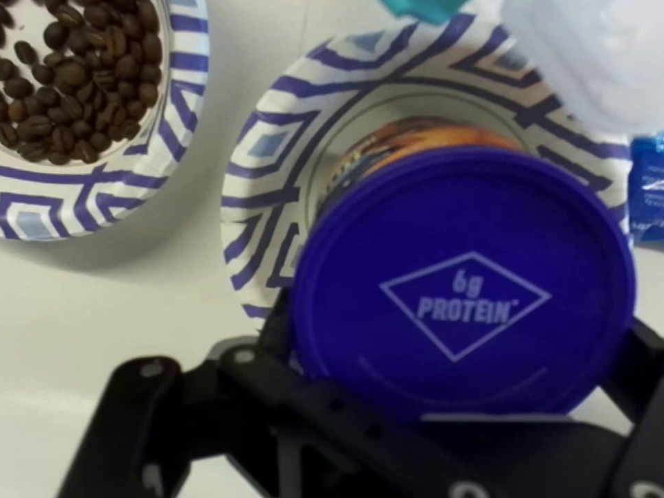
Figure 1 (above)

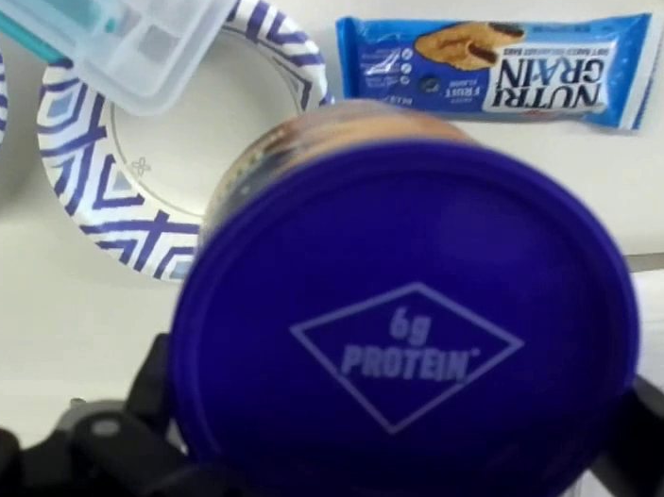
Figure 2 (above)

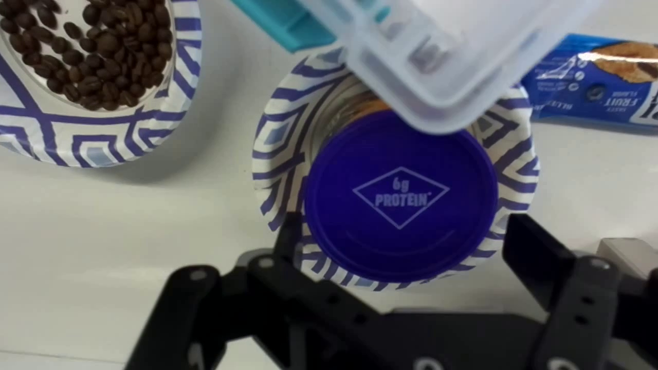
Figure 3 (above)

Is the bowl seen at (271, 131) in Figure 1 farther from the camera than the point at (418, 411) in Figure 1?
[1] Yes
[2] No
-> [1]
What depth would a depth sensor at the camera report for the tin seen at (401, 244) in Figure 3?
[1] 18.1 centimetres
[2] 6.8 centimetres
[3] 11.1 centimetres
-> [1]
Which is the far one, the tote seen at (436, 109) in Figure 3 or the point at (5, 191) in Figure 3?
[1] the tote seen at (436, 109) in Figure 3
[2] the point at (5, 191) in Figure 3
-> [2]
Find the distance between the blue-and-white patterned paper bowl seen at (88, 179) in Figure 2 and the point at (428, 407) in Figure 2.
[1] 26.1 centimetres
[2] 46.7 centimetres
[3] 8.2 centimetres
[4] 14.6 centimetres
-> [1]
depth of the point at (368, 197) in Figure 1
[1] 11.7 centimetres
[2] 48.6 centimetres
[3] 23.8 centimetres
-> [1]
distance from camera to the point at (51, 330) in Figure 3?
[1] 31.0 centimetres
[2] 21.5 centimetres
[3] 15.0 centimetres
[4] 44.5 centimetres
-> [1]
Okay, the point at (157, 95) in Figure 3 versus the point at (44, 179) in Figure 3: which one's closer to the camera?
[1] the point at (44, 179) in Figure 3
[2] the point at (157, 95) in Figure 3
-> [2]
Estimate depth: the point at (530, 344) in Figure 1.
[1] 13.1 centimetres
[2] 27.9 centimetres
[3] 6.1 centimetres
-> [1]
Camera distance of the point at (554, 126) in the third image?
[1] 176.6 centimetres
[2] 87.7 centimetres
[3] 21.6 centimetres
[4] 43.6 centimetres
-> [3]
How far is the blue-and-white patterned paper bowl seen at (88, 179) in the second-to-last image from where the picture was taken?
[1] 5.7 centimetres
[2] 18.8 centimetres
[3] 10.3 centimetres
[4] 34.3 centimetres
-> [4]
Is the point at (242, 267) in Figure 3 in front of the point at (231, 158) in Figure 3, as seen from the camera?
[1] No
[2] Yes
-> [2]
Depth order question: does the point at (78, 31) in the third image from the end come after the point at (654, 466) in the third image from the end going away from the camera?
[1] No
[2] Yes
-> [2]
